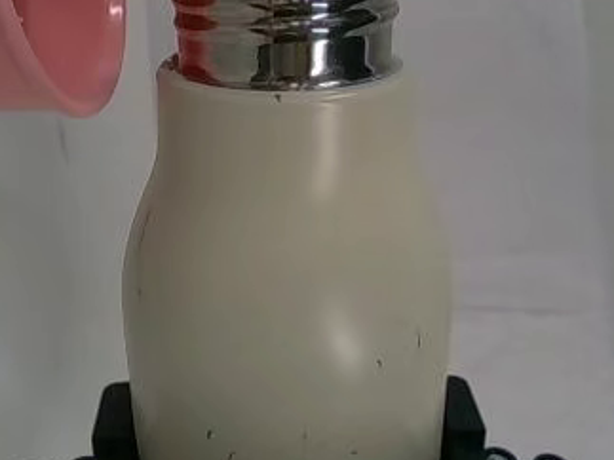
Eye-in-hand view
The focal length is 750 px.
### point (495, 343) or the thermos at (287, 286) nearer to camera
thermos at (287, 286)

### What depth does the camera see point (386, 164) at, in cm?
13.4

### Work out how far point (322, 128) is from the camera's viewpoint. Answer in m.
0.125

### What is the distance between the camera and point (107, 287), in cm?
38.1

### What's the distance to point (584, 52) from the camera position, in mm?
543

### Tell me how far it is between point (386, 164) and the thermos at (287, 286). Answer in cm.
2.8

